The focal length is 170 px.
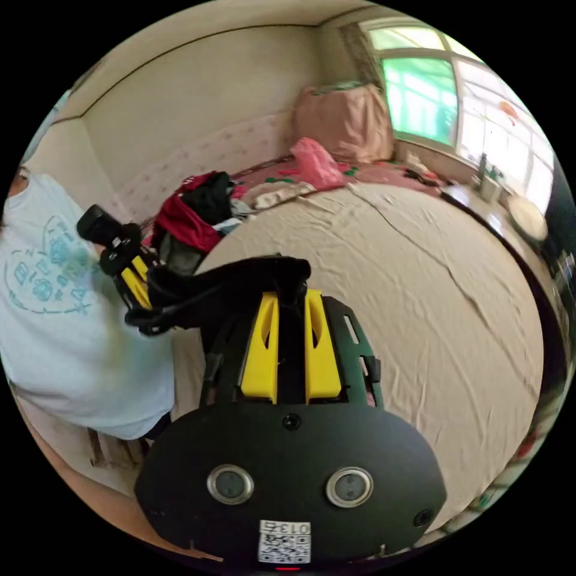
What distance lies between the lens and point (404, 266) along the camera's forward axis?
49.5cm

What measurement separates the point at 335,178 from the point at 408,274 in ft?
3.312

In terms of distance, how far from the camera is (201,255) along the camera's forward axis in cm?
78.5

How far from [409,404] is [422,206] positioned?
92.9cm

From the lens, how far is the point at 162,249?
0.770 meters

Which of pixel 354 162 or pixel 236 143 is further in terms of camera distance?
pixel 236 143

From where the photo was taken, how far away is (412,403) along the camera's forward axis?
0.917 feet

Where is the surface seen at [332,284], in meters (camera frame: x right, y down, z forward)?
(0.138, -0.025, 0.519)

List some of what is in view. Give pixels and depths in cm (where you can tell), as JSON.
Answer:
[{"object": "jeans", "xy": [239, 288]}, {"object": "pink bag", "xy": [315, 159], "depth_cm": 96.5}, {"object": "beige sheet", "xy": [419, 288], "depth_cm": 43.7}]

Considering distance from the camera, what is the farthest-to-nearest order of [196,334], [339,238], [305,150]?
[305,150], [339,238], [196,334]

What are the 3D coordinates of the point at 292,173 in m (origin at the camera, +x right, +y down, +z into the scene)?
(0.045, -1.321, 1.610)

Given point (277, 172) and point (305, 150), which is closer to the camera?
point (305, 150)

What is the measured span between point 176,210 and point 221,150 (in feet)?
7.181

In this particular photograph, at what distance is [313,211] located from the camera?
78.5 centimetres

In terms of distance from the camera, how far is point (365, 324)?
0.422m

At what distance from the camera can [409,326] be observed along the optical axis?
387 mm

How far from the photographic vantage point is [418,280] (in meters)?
0.453

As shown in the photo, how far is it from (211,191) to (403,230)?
0.943m
